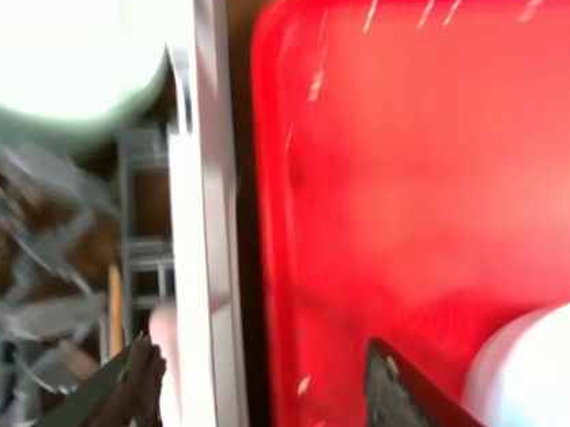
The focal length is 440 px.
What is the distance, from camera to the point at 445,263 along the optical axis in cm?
23.4

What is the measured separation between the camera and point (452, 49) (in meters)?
0.25

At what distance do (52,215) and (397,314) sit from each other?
0.18m

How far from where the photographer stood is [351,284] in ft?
0.75

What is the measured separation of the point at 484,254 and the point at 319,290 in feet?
0.29

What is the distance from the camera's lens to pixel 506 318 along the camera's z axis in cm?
23.1

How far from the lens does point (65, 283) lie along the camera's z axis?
0.703 ft

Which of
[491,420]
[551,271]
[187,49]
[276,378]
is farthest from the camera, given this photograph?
[551,271]

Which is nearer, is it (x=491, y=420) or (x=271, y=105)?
(x=491, y=420)

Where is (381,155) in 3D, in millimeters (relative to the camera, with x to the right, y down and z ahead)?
(52, -31, 240)

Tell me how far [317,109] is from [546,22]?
14.2 centimetres

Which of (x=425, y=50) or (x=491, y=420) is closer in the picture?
(x=491, y=420)

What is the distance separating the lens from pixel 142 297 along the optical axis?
216mm

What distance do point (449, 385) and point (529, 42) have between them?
0.633 feet

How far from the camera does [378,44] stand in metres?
0.25

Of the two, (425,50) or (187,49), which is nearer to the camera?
(187,49)

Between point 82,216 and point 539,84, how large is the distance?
25.7cm

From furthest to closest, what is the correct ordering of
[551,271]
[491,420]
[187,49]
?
[551,271]
[491,420]
[187,49]

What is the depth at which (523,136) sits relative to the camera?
245 mm

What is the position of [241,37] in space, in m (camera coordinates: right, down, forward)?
(-0.025, -0.099, 0.245)

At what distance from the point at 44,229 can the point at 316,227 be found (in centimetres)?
13.9

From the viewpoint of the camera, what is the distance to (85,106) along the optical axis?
0.17m

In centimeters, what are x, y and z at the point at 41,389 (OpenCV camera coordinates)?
(-11.7, 8.4, 20.6)
